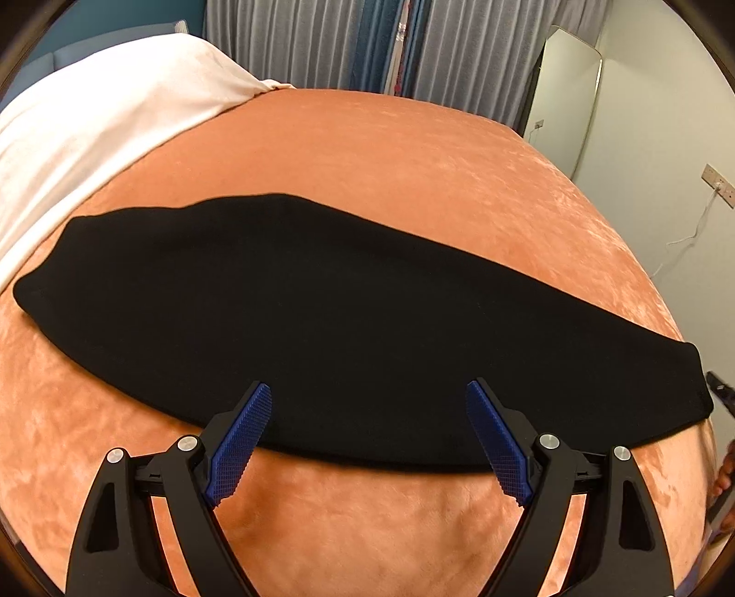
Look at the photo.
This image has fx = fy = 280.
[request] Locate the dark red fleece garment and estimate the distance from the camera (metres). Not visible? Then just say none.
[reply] none
[request] Where in the image can you see the orange bed? Not visible? Then just say none.
[reply] (391, 151)
[request] is the orange bedspread @ (414, 151) further away than 1m from cam
Not visible? Then just say none.
[reply] no
[request] So how far is point (392, 404) from point (586, 315)? Tell me briefly.
[reply] distance from point (392, 404) to point (586, 315) is roughly 0.245m
